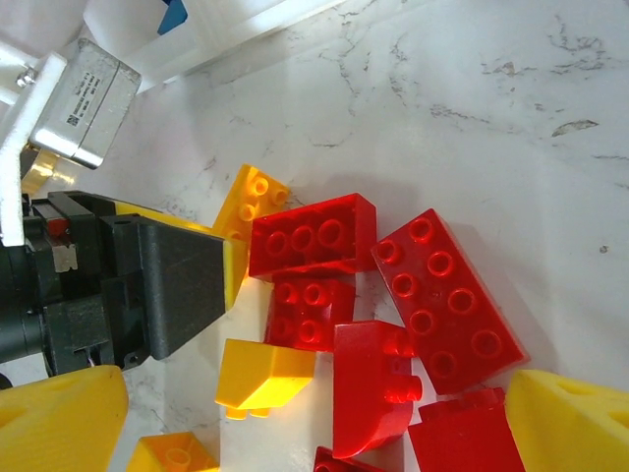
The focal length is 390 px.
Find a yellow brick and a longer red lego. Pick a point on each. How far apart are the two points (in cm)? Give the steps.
Yellow brick: pixel (169, 452), depth ≈ 19.6 cm
Longer red lego: pixel (464, 341), depth ≈ 13.1 cm
Gap across the image ≈ 14.5 cm
Depth gap = 19.6 - 13.1 = 6.5 cm
Distance = sqrt(gap across the image^2 + depth gap^2) = sqrt(14.5^2 + 6.5^2) = 15.9 cm
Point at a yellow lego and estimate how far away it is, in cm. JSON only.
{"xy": [262, 376], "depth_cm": 16.3}
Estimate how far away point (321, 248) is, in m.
0.181
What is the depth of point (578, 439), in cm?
6.9
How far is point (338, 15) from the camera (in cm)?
25.0
